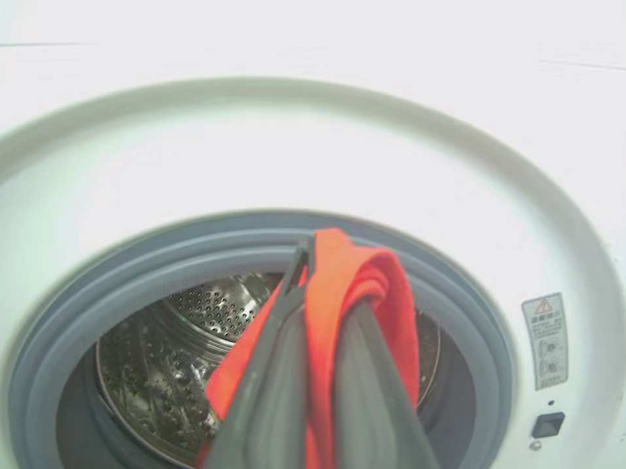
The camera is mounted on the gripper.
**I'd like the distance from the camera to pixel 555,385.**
Roughly 8.9 inches.

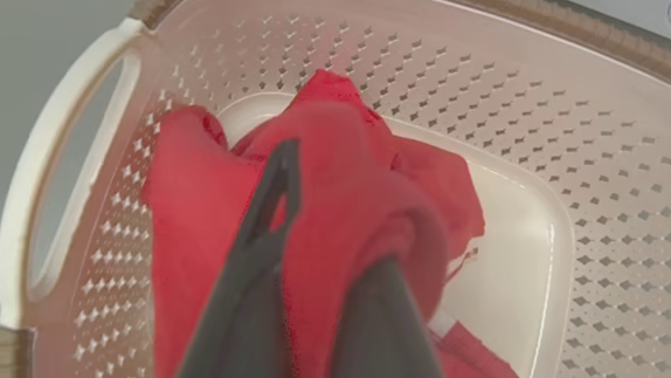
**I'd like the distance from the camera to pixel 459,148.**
Roughly 14.7 inches.

